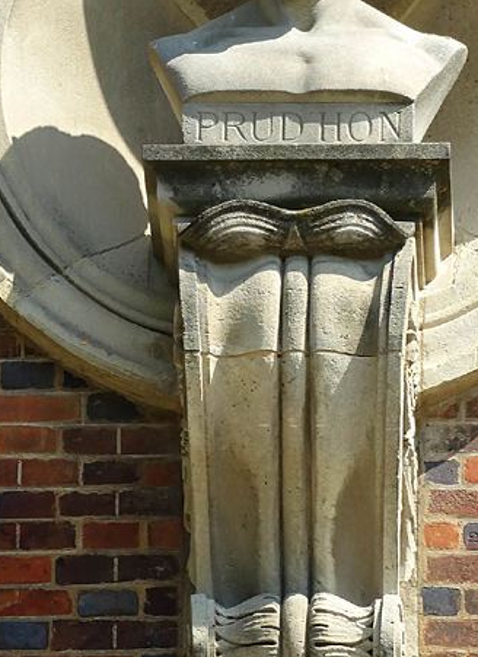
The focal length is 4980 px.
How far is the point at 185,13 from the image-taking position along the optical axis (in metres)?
11.5

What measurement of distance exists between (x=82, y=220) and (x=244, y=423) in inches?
48.3

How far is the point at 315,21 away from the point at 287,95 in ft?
1.32

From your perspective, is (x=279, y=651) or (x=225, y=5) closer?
(x=279, y=651)

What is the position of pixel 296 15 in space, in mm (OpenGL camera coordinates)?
(121, 657, -10427)

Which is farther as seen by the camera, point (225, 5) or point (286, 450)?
point (225, 5)

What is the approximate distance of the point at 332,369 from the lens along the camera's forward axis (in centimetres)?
971

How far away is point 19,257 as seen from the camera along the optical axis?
34.5 feet

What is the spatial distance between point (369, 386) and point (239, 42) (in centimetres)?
94

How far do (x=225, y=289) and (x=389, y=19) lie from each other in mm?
993

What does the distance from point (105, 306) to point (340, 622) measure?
3.50 ft

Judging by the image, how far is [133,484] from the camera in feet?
34.0

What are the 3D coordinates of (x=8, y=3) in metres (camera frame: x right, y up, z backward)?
(-0.51, 0.71, -10.90)

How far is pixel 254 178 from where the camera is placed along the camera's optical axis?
9.83 m

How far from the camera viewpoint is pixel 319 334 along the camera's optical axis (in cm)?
971

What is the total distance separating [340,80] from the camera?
1004cm

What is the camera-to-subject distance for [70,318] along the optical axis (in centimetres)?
1042

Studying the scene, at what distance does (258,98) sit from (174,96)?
247 mm

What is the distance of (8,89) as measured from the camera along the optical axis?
10875 mm

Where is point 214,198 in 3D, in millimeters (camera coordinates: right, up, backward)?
(-48, 256, -9833)
